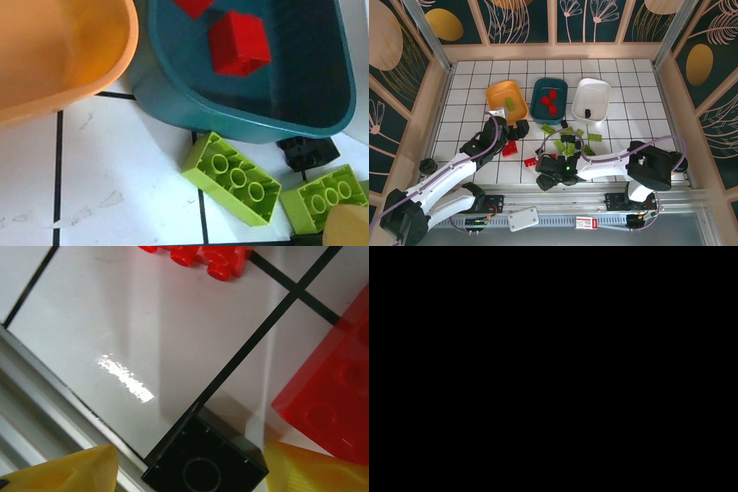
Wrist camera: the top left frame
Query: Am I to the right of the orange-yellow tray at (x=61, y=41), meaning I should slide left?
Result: Yes
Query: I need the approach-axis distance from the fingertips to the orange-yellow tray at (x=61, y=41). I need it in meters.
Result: ~0.18 m
